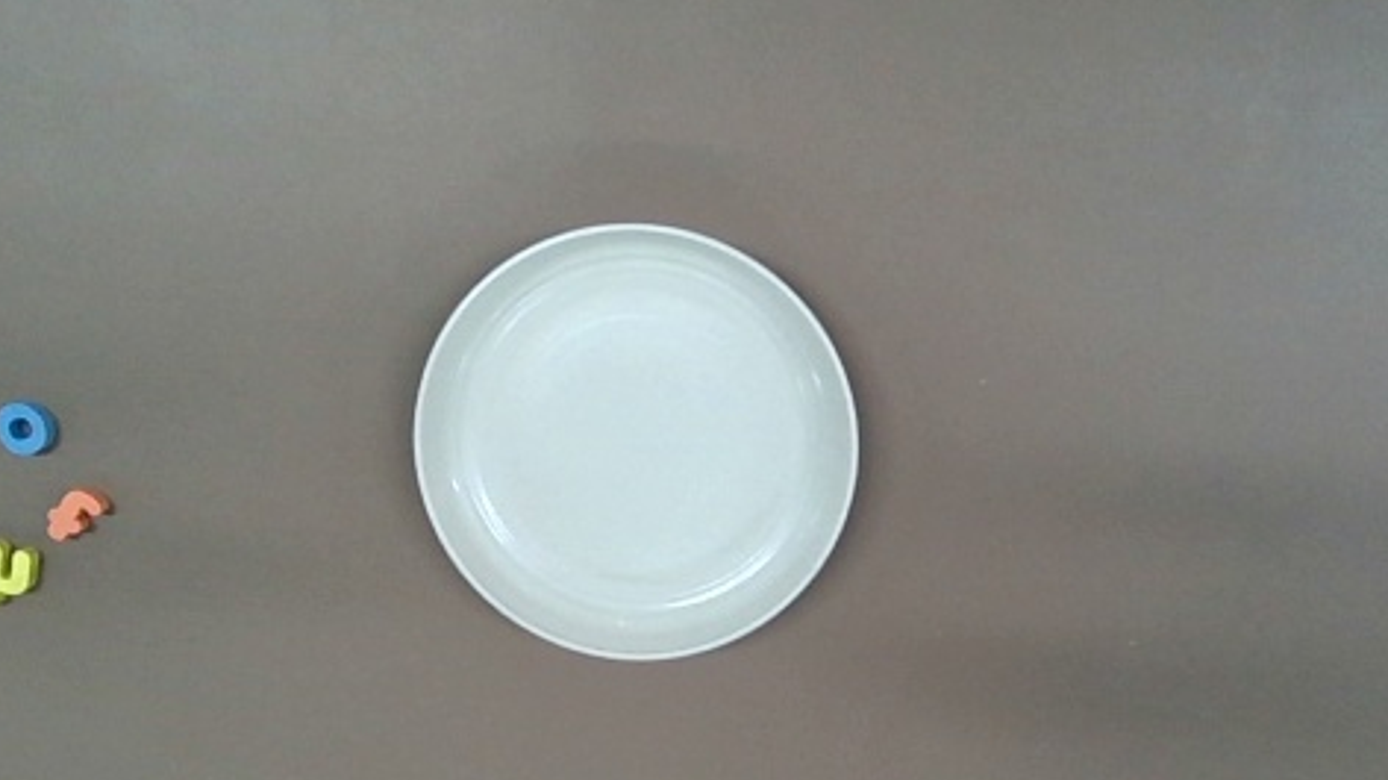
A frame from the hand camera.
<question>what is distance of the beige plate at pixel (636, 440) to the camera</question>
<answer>Close to 0.526m.</answer>
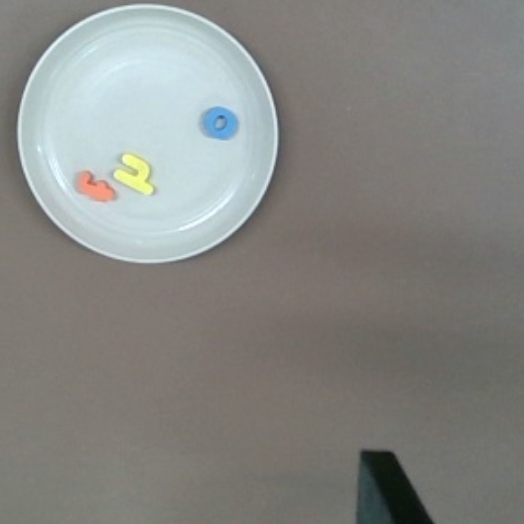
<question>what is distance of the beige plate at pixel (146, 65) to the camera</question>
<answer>Close to 0.538m.</answer>
